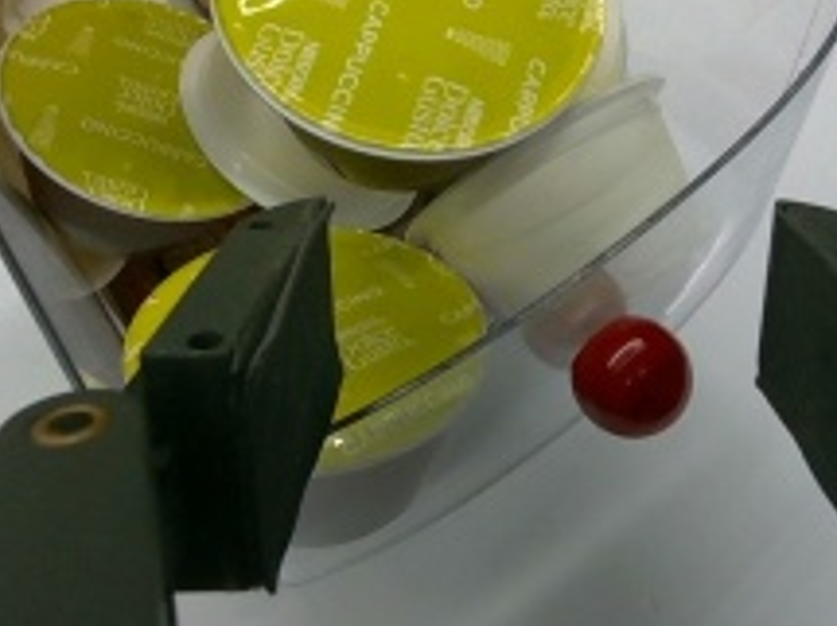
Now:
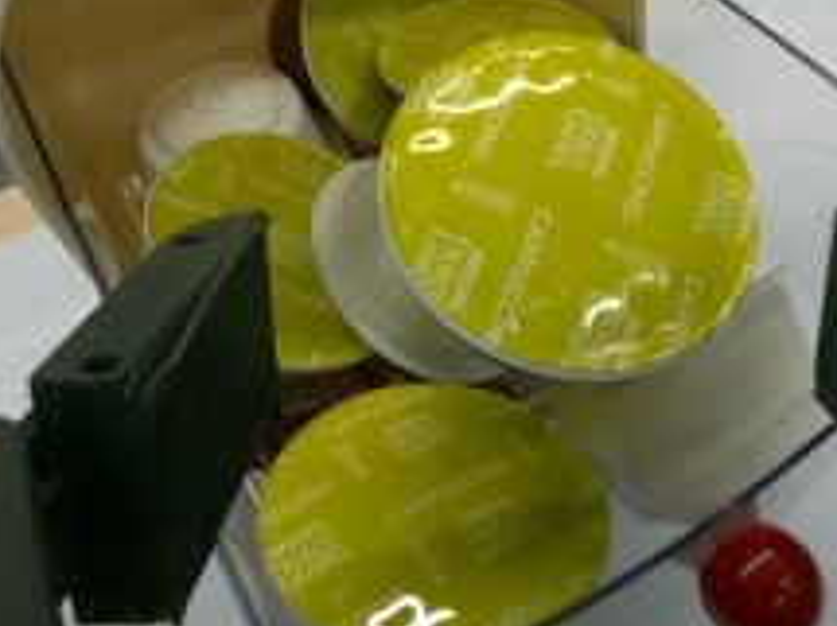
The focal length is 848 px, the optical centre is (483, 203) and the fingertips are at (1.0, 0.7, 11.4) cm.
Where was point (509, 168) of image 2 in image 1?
out of view
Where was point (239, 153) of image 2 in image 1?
[99, 15]
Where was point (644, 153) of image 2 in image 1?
out of view
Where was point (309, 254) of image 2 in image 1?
[177, 109]
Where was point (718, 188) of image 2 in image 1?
out of view
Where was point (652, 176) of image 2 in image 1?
out of view
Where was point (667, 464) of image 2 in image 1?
[535, 267]
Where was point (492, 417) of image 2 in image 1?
[370, 252]
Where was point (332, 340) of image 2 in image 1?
[206, 192]
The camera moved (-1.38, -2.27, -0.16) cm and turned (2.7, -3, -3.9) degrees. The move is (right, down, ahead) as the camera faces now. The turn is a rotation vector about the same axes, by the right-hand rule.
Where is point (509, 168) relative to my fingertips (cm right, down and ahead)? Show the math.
In image 1: out of view, so can't triangulate
Depth ~ 11.8 cm
Right of the camera = (x - centre x) * depth / focal length = (509 - 483) * 11.8 / 848 = 0.4 cm
Down from the camera = (y - centre y) * depth / focal length = (168 - 203) * 11.8 / 848 = -0.5 cm
From the fingertips = (right, down, depth) - fingertips = (0.4, -0.5, 11.8) - (1.0, 0.7, 11.4) = (-0.6, -1.2, 0.4) cm
If I closed now, would that point be between the fingertips? maybe
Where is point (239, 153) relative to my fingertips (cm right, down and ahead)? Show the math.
In image 1: (99, 15)
Lens distortion: small
With the camera's turn undone = (99, 15) rotated by (-2.7, 3, 3.9) degrees = (167, 37)
Shift in y = 37 - 153 = -116 px
Pixels from centre = 37 - 203 = -166 px
Depth = (focal length * move down - pixels from centre * move ahead) / shift = (848 * (-2.27) - (-166) * (-0.16)) / (-116) = (-1924.96 - 26.56) / (-116) = -1951.52 / (-116) = 16.8 cm
Right of the camera = (x - centre x) * depth / focal length = (239 - 483) * 16.8 / 848 = -4.8 cm
Down from the camera = (y - centre y) * depth / focal length = (153 - 203) * 16.8 / 848 = -1.0 cm
From the fingertips = (right, down, depth) - fingertips = (-4.8, -1.0, 16.8) - (1.0, 0.7, 11.4) = (-5.8, -1.7, 5.4) cm
If I closed now, would that point be between the fingertips? no
